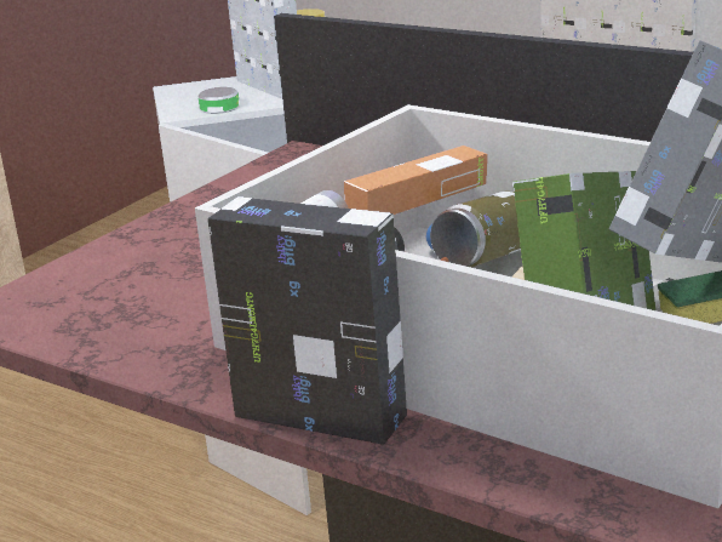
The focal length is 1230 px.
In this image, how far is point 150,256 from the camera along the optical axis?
65.18 inches

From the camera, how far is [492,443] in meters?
1.182

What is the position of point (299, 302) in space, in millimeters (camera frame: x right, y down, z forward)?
(-58, 30, 1166)

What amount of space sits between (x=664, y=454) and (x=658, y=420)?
0.110 feet

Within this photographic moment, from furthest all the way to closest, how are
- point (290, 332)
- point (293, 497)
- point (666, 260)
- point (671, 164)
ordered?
1. point (293, 497)
2. point (666, 260)
3. point (290, 332)
4. point (671, 164)

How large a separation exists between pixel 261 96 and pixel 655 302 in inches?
58.87

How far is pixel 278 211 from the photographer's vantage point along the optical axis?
1.172m

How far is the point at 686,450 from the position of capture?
1.059 meters

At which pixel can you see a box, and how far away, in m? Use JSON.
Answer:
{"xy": [582, 237], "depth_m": 1.159}

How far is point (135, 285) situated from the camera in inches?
62.00

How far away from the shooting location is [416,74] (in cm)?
185.6

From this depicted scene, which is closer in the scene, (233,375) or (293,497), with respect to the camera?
(233,375)

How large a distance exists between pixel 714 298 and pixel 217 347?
54.9 centimetres

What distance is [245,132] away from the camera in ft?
9.500

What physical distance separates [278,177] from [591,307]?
0.482 metres

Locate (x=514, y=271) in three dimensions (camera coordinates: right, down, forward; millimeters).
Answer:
(190, 0, 1521)

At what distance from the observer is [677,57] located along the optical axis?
5.266 ft

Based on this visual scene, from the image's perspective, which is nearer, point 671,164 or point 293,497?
point 671,164
